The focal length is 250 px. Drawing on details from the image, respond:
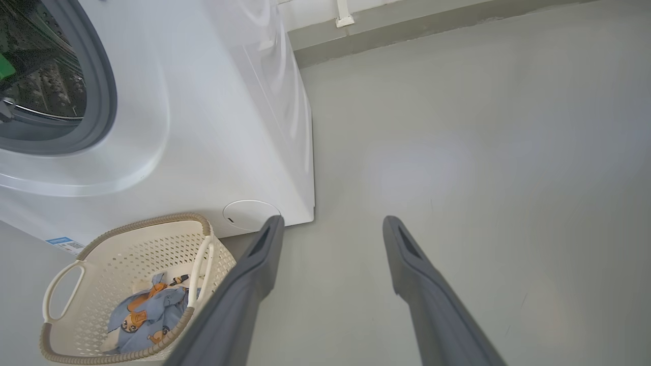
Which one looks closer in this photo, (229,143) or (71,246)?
(229,143)

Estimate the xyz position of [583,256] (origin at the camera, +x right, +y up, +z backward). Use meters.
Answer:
(0.401, -0.114, -0.372)

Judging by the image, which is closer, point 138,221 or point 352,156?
point 138,221

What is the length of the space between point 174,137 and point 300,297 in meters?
0.331

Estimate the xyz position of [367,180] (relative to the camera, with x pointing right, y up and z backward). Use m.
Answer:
(0.096, 0.005, -0.578)

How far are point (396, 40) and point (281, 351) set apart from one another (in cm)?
101.6

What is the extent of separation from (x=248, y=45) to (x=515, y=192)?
0.522 metres

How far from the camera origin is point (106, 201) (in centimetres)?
42.3

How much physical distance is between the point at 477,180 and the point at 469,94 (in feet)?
0.989

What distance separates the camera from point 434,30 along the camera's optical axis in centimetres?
90.3

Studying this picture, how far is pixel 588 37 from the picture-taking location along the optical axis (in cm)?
70.9

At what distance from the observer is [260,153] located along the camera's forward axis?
14.57 inches

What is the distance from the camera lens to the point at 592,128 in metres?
0.512

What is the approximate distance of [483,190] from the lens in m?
0.489

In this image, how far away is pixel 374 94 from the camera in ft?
2.579

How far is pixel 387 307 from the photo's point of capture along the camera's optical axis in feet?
1.313

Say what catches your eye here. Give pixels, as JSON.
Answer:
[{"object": "grey rubber ring", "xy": [104, 102]}]

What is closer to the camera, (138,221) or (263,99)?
(263,99)
